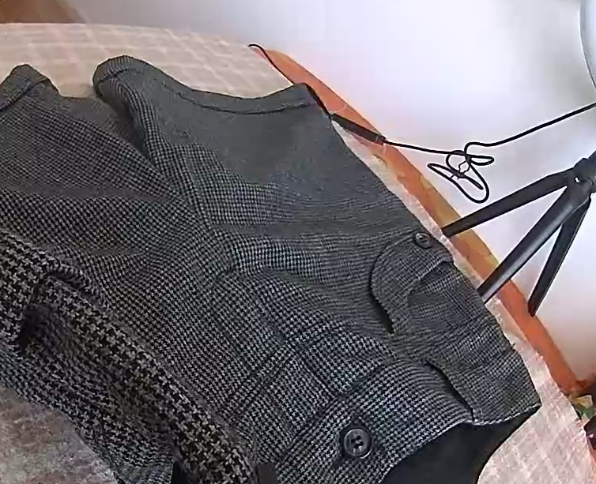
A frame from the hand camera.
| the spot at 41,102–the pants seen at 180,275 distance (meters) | 0.187 |
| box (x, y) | Not in this picture. |
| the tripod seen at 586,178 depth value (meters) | 0.400 |
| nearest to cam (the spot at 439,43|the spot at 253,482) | spot at 253,482 |
